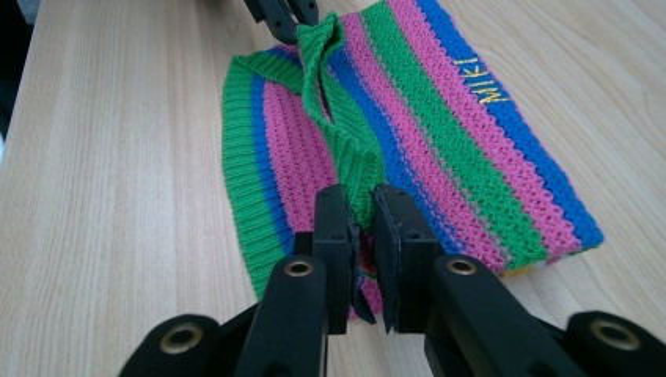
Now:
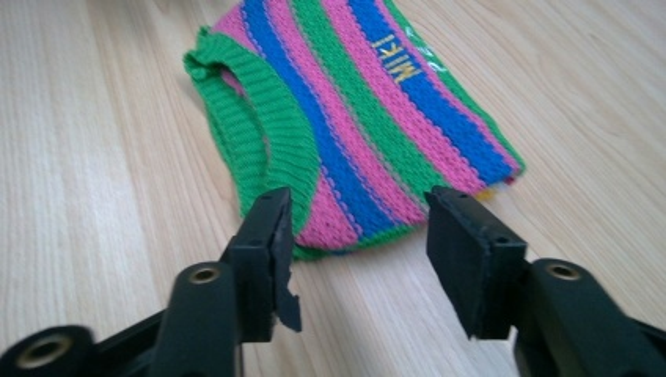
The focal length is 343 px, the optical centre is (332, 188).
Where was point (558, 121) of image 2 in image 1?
[664, 177]
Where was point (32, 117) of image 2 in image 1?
[102, 130]
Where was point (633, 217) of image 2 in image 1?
out of view
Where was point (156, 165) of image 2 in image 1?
[199, 187]
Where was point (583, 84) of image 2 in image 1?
out of view
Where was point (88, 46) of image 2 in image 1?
[160, 66]
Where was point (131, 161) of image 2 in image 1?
[177, 180]
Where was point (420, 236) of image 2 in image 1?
hidden
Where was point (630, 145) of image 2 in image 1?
out of view
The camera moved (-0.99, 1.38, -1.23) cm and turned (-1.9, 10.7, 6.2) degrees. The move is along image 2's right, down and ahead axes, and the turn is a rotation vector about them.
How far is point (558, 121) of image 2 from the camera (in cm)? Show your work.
Same point in image 1: (664, 177)
Lens distortion: small
With the camera's turn undone = (664, 177) rotated by (1.9, -10.7, -6.2) degrees = (556, 140)
Shift in y = 140 − 121 = 19 px
Pixels from centre = 140 − 188 = -48 px
Depth = (focal length × move down − pixels from centre × move ahead) / shift = (343 × 1.38 − (-48) × (-1.23)) / 19 = (473.34 − 59.04) / 19 = 414.3 / 19 = 21.8 cm
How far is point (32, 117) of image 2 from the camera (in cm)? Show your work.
Same point in image 1: (102, 130)
Lens distortion: small
With the camera's turn undone = (102, 130) rotated by (1.9, -10.7, -6.2) degrees = (-14, 141)
Shift in x = -14 − 32 = -46 px
Pixels from centre = -14 − 332 = -346 px
Depth = (focal length × move right − pixels from centre × move ahead) / shift = (343 × (-0.99) − (-346) × (-1.23)) / (-46) = (-339.57 − 425.58) / (-46) = -765.15 / (-46) = 16.6 cm
